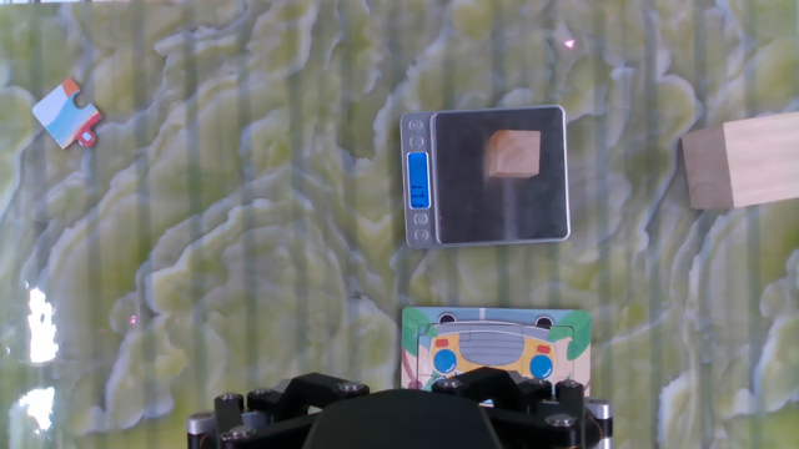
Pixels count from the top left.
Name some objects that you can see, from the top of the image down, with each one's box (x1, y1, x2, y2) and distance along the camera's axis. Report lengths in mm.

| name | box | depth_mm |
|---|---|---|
| jigsaw puzzle piece | [32, 79, 102, 150] | 440 |
| digital kitchen scale | [401, 105, 571, 248] | 433 |
| wooden block | [682, 112, 799, 210] | 393 |
| small wooden cube | [487, 130, 541, 178] | 402 |
| car puzzle board | [401, 307, 591, 395] | 445 |

